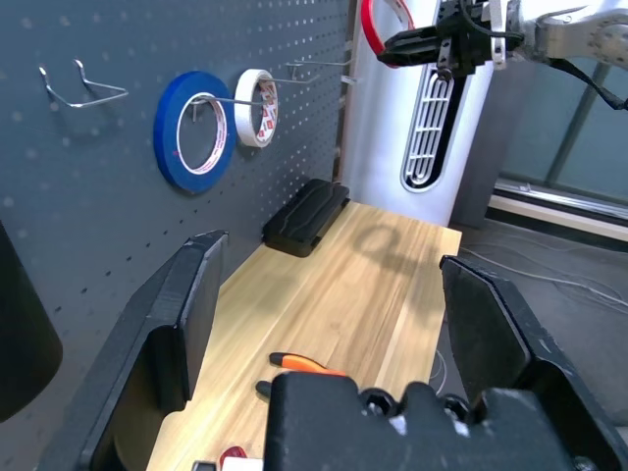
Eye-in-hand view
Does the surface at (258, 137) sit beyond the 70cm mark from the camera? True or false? false
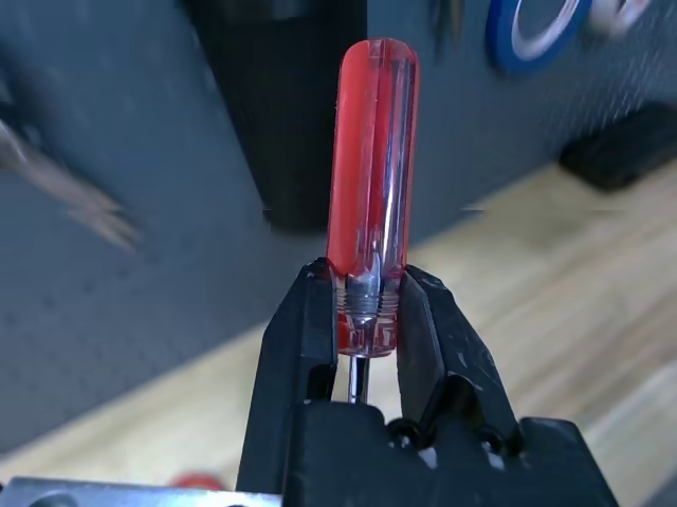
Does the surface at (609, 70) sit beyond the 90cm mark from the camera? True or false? false
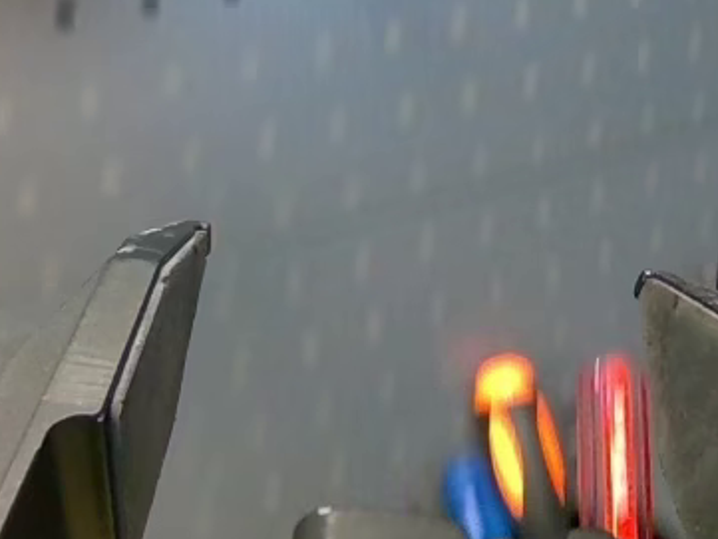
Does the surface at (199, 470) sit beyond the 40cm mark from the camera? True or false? false
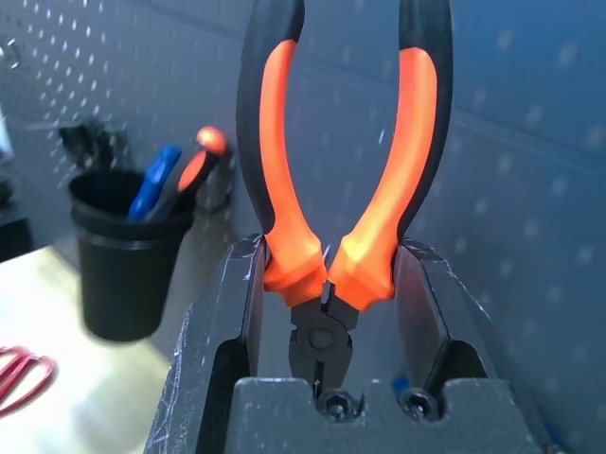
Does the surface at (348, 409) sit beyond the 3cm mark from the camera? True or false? true
